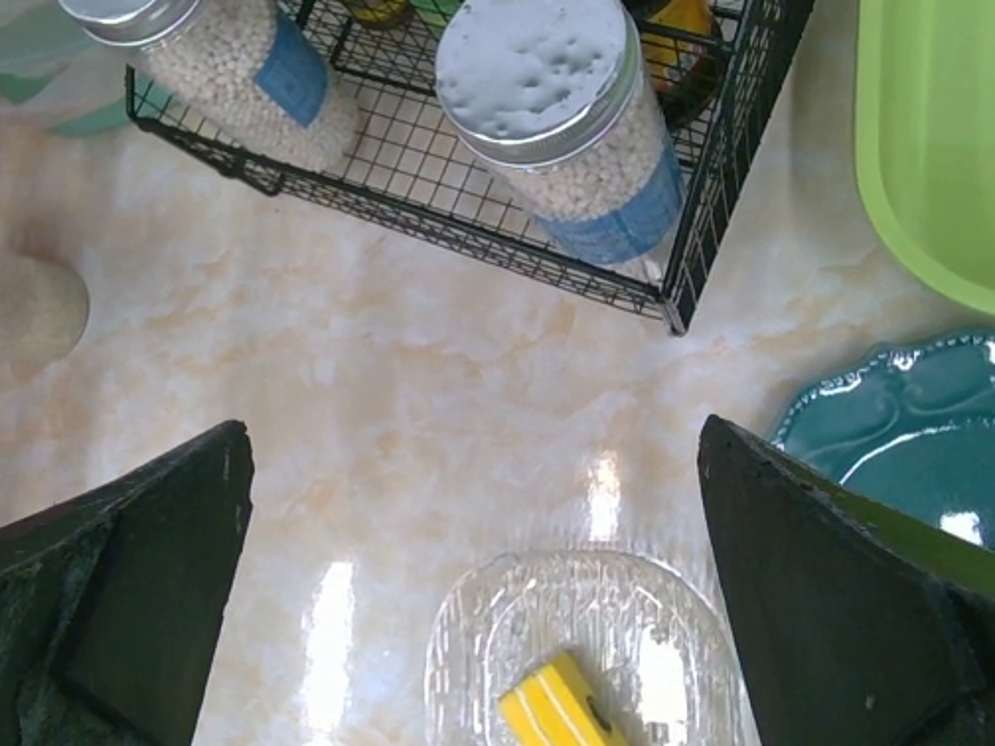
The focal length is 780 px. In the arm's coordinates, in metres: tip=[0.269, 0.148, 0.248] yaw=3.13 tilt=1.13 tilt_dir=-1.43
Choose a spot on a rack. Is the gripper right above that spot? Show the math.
Rack: at (411, 180)
Spot straight below the gripper: (638, 482)
Gap right in the image ~ -0.117 m
Gap up in the image ~ 0.165 m
Image right, in the arm's axes = (cos(yaw), sin(yaw)) = (cos(3.13), sin(3.13)) = (-1.000, 0.012)
Image up, in the arm's axes = (-sin(yaw), cos(yaw)) = (-0.012, -1.000)
Move = gap right * image right + gap up * image up = -0.117 * (-1.000, 0.012) + 0.165 * (-0.012, -1.000) = (0.115, -0.166) m
Goal = tip + move = (0.269, 0.148) + (0.115, -0.166) = (0.384, -0.018) m
Length of the move = sqrt(0.115**2 + (-0.166)**2) = 0.202 m
Lined up (within 0.02 m)? 0.202 >= 0.02, so no
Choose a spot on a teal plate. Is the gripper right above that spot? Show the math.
Teal plate: at (992, 437)
Spot straight below the gripper: (638, 482)
Gap right in the image ~ 0.148 m
Gap up in the image ~ 0.017 m
Image right, in the arm's axes = (cos(yaw), sin(yaw)) = (cos(3.13), sin(3.13)) = (-1.000, 0.012)
Image up, in the arm's axes = (-sin(yaw), cos(yaw)) = (-0.012, -1.000)
Move = gap right * image right + gap up * image up = 0.148 * (-1.000, 0.012) + 0.017 * (-0.012, -1.000) = (-0.148, -0.015) m
Goal = tip + move = (0.269, 0.148) + (-0.148, -0.015) = (0.121, 0.133) m
Length of the move = sqrt((-0.148)**2 + (-0.015)**2) = 0.149 m
Lined up (within 0.02 m)? 0.149 >= 0.02, so no
